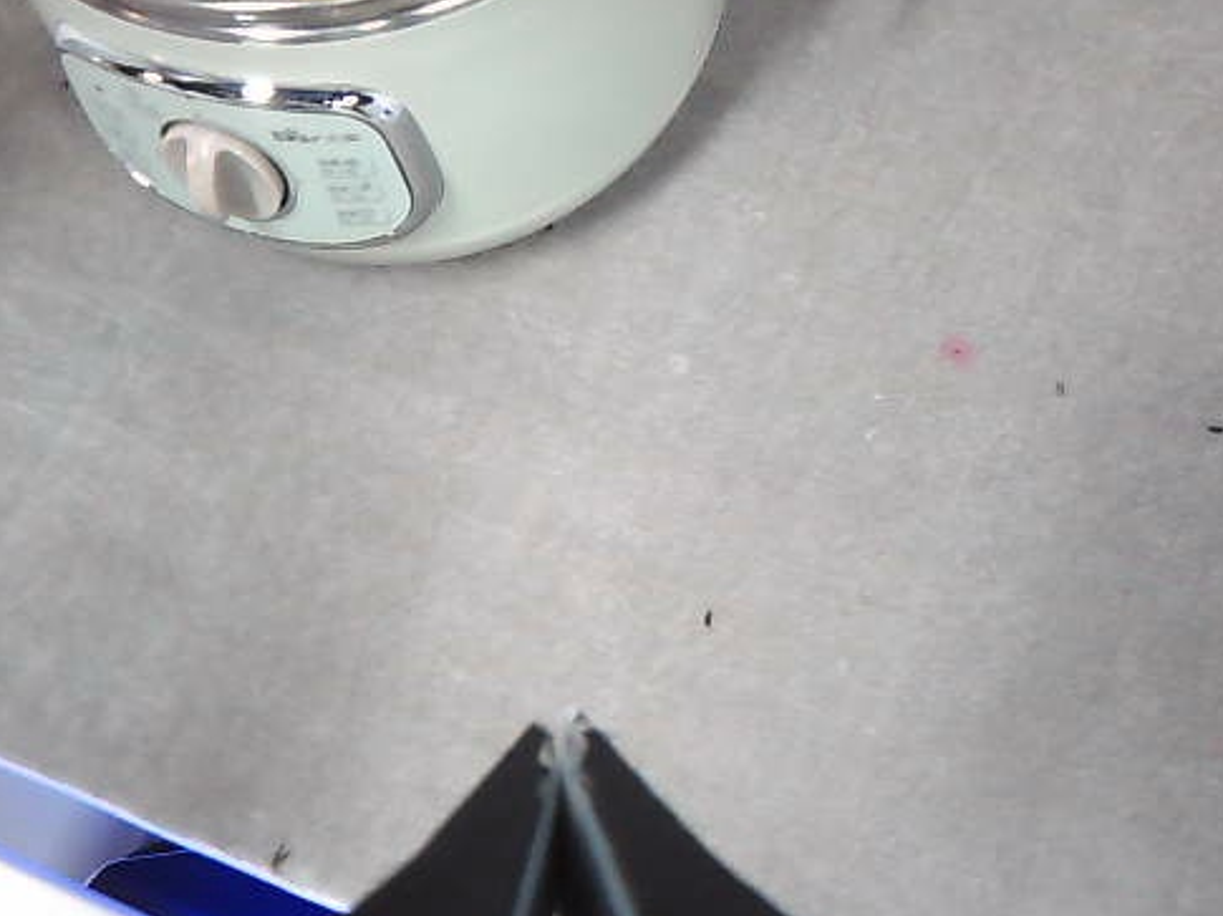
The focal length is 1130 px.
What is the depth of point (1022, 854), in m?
0.360
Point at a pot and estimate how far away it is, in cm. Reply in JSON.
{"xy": [379, 107], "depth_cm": 32.9}
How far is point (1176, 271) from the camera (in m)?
0.412
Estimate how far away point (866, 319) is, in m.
0.417
